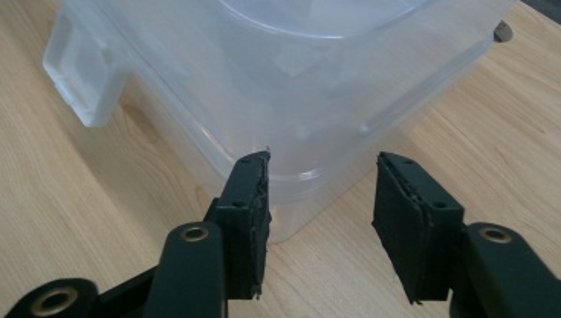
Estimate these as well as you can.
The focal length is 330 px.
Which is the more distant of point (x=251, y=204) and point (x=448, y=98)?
Point (x=448, y=98)
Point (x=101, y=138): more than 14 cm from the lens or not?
Yes
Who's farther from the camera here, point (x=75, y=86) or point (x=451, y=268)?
Point (x=75, y=86)
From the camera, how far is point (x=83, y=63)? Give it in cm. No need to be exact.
20 cm
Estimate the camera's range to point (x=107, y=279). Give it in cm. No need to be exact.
21 cm
